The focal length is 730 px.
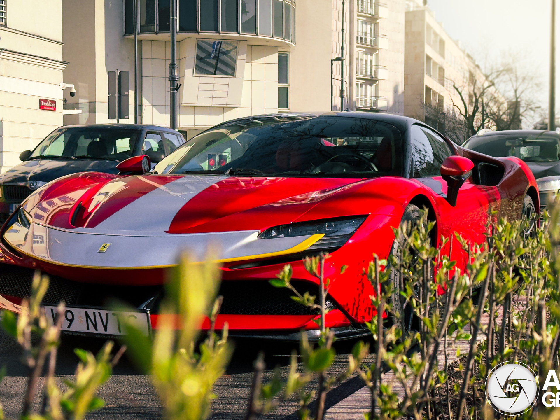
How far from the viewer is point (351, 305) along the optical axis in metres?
3.27

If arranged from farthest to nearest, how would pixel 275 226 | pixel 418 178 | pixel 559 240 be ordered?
1. pixel 418 178
2. pixel 275 226
3. pixel 559 240

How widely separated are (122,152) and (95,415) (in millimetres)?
8284

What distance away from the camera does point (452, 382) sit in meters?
3.03

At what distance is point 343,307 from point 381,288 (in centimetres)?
77

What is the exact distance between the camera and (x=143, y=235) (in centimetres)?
335

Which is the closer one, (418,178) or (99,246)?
(99,246)

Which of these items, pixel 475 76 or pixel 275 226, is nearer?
pixel 275 226

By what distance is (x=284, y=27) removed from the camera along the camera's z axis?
36359 mm

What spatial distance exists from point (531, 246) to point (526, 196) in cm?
350

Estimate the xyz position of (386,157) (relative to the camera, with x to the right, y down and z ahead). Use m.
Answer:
(0.64, -0.32, 4.46)

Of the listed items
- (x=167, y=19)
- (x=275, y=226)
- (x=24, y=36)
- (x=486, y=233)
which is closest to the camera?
(x=486, y=233)

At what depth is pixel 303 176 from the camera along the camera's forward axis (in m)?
4.26

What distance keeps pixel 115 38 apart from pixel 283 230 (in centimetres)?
3224

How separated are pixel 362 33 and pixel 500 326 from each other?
66.6 m

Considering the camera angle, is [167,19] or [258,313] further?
[167,19]

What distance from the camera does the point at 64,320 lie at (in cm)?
318

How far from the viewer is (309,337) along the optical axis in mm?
3189

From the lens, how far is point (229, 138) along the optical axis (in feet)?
16.2

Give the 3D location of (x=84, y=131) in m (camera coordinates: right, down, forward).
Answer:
(-2.99, -1.21, 11.03)

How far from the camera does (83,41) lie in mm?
32791

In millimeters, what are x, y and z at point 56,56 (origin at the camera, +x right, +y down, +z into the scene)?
(-6630, -4559, 21320)

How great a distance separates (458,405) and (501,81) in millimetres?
51847
